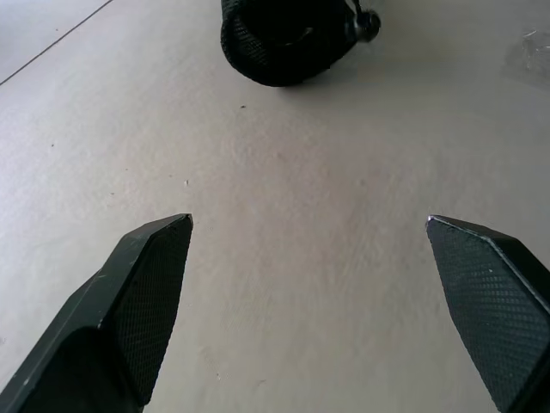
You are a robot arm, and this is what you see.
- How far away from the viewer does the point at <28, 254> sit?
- 16.4 centimetres, roughly.
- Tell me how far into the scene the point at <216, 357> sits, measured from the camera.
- Around 14.1 centimetres.
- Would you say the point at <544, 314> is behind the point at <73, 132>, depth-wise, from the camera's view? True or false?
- false
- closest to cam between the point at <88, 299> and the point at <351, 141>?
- The nearer one is the point at <88, 299>.
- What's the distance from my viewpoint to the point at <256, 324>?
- Around 14.9 centimetres.
